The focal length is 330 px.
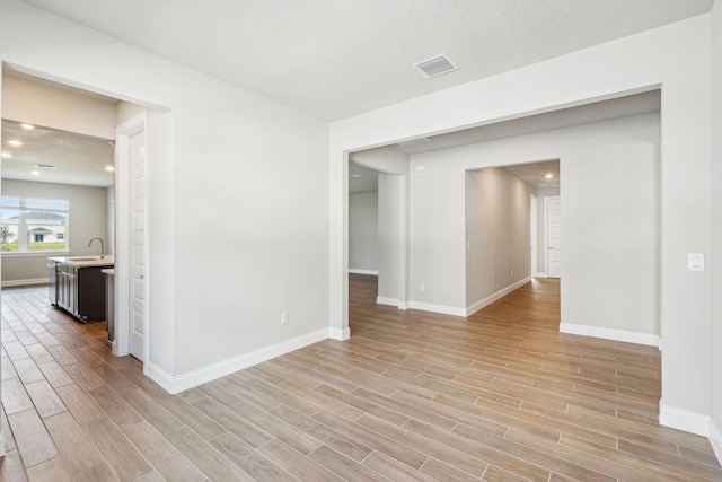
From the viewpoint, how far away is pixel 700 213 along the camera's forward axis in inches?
85.1

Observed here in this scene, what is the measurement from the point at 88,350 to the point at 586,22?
5.56m

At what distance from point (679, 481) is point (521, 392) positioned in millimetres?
1065

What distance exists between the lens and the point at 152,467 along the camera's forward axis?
1896 mm

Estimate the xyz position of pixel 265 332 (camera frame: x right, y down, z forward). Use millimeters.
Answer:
(-1004, 962, 3506)

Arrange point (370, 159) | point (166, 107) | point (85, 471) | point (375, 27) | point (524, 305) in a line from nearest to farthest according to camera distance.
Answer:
1. point (85, 471)
2. point (375, 27)
3. point (166, 107)
4. point (370, 159)
5. point (524, 305)

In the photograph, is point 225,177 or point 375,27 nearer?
point 375,27

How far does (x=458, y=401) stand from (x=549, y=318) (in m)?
3.29

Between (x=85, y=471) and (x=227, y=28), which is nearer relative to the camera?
(x=85, y=471)

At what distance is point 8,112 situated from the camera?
3.00 m

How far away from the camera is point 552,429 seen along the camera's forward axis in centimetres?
226

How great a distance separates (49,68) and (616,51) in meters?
3.89

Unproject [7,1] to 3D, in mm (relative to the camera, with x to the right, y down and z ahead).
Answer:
(-2109, -1426, 1985)

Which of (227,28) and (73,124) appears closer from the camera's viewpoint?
(227,28)

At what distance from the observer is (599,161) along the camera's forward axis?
14.1 feet

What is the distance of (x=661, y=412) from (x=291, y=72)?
3877mm

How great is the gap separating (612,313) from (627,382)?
1508 millimetres

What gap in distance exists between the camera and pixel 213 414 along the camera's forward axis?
96.7 inches

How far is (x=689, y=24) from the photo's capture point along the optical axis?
2.21 m

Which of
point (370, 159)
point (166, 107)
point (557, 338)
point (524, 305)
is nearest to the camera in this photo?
point (166, 107)

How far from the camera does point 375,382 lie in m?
3.00

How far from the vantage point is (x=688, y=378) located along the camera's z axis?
7.28 ft

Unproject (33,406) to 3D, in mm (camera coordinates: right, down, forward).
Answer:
(-2509, 1270, 2549)
